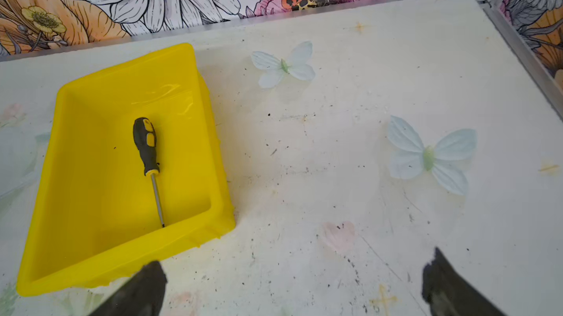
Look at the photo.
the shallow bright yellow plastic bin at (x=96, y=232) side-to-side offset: Left by 23 centimeters.
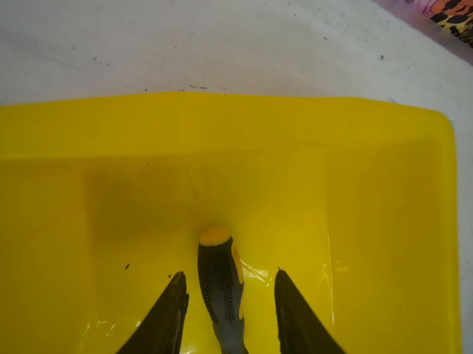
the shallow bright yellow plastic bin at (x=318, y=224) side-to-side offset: Right by 7 centimeters.
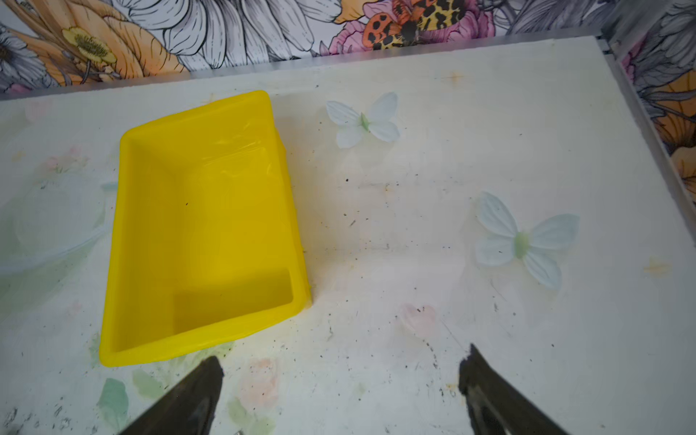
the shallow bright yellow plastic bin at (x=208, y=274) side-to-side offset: Left by 16 centimeters.
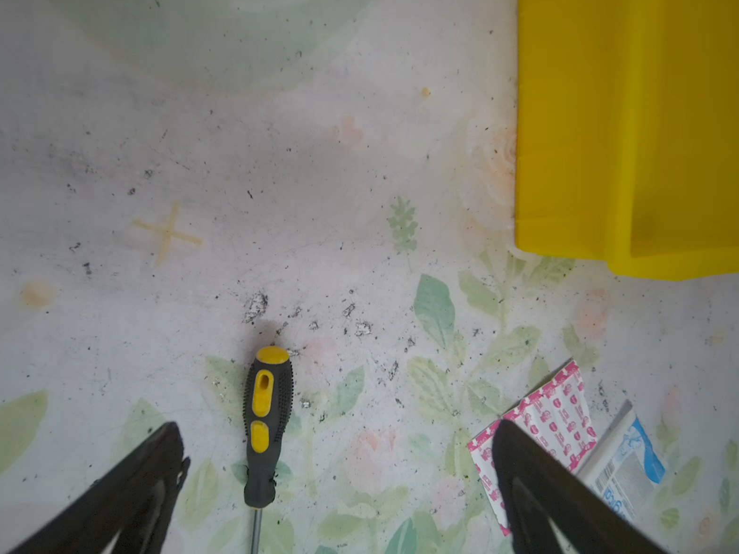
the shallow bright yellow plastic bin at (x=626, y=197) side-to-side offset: Right by 15 centimeters.
